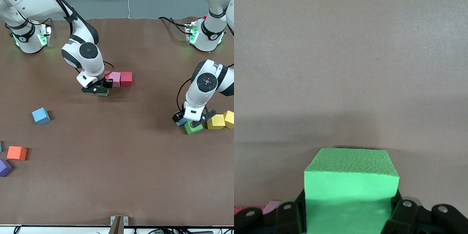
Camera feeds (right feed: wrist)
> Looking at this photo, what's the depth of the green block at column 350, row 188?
~11.8 cm
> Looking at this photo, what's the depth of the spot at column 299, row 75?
~18.1 cm
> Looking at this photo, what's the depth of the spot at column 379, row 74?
~17.2 cm
